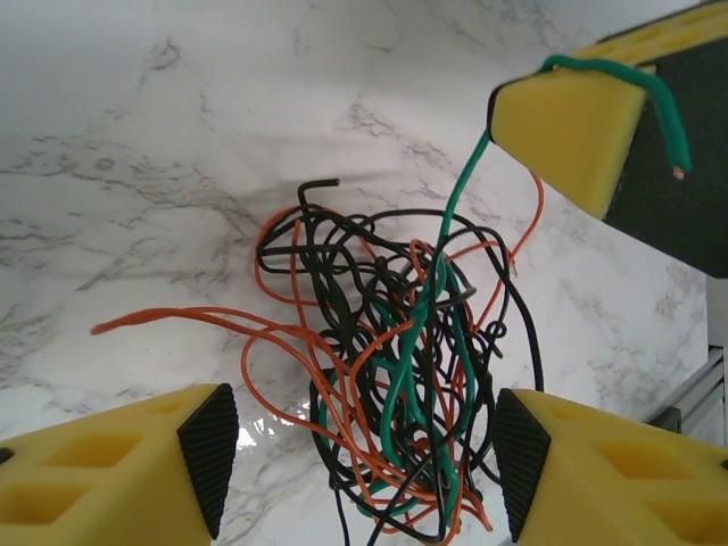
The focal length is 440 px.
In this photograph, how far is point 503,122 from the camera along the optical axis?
119 mm

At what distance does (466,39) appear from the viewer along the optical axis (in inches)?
10.10

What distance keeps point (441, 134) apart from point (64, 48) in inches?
6.85

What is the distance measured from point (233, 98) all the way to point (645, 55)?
13.5 cm

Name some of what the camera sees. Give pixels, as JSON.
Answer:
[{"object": "green cable", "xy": [451, 209]}]

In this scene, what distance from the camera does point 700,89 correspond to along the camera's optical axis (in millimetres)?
87

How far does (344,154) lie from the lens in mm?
202

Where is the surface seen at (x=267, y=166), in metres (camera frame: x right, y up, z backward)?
(-0.038, 0.042, -0.179)

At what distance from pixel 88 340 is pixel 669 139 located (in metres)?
0.17

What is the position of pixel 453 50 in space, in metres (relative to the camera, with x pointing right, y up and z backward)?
(0.052, 0.125, -0.249)

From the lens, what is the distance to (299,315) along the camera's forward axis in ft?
0.62

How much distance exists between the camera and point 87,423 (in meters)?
0.07

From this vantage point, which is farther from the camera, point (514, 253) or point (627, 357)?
point (627, 357)

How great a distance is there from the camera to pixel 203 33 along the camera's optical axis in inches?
6.36

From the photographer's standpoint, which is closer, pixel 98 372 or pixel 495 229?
pixel 98 372

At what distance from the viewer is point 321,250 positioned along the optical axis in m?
0.18

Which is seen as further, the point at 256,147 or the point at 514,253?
the point at 514,253
